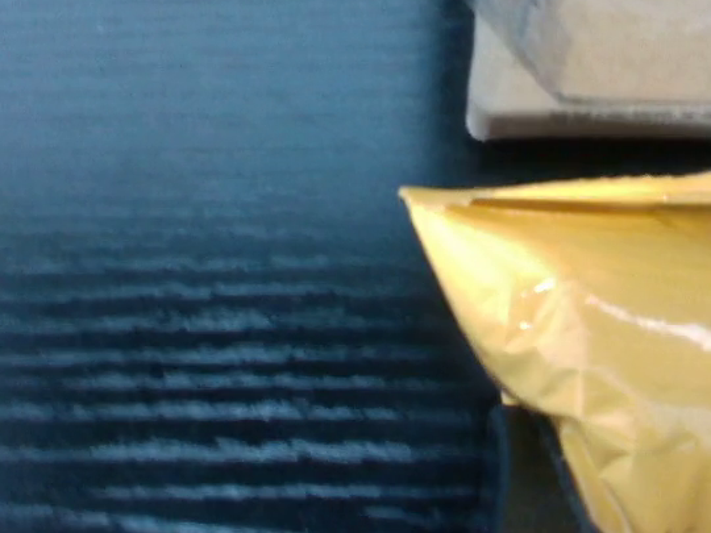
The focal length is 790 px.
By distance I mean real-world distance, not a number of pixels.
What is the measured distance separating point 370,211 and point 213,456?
2.07 inches

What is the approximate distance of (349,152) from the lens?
0.492 feet

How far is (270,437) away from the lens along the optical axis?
0.462 ft

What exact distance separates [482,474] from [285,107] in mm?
77

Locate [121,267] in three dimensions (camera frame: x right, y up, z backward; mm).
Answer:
(-44, 0, -149)

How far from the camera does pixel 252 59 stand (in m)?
0.154

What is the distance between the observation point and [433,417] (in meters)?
0.139

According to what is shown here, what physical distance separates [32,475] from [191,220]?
5.4cm

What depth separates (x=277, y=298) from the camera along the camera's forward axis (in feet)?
0.478

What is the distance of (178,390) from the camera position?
144mm

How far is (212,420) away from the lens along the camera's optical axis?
5.60 inches

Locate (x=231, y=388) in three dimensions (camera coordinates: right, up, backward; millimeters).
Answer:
(-22, -22, -143)

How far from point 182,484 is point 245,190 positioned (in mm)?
55

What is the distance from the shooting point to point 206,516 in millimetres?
139

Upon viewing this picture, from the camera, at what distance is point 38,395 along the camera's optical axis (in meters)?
0.145

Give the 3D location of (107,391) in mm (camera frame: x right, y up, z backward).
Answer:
(-45, -23, -145)

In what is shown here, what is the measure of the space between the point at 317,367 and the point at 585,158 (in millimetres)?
62

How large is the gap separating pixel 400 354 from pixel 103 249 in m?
0.060
